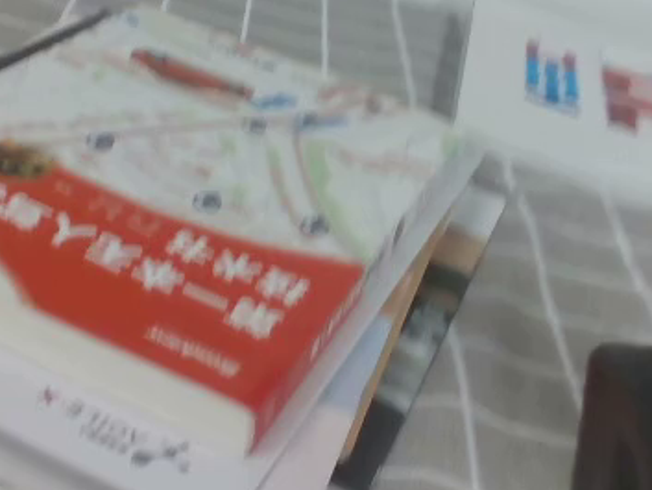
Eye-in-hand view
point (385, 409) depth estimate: 38 centimeters.
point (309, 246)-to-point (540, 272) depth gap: 10 centimeters.
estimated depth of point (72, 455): 31 centimeters.
